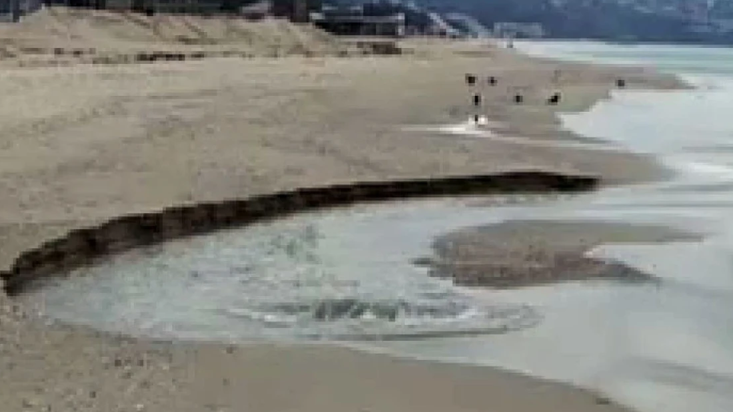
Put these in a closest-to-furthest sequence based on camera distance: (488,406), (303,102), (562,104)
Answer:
(488,406) < (303,102) < (562,104)

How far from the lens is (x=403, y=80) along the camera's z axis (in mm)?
49151

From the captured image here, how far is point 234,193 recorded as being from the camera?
1822 centimetres

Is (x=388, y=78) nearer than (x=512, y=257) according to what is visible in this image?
No

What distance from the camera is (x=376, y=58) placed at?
66.1m

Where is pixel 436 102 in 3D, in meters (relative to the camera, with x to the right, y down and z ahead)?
(1.88, -2.81, 40.74)

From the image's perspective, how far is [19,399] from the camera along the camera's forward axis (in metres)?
8.62

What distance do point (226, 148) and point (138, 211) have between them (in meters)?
6.96

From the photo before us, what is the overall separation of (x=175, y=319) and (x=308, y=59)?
152ft

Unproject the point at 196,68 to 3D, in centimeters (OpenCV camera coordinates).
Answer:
(-494, -402, 4365)

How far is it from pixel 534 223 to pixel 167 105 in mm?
13407

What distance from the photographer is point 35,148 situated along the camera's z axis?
2076 centimetres

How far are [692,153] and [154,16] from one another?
4330 cm

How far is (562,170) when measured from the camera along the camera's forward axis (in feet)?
79.9

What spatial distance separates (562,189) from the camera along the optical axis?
2296cm

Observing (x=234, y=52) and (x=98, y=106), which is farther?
(x=234, y=52)

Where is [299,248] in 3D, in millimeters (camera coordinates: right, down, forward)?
(-706, 449, 15840)

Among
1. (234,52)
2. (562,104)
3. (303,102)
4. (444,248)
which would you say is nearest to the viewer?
(444,248)

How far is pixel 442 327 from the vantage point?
12112mm

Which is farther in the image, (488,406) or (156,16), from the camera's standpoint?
(156,16)

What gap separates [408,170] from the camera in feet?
74.1

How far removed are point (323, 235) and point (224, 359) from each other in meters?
6.58

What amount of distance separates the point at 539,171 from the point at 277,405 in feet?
48.7
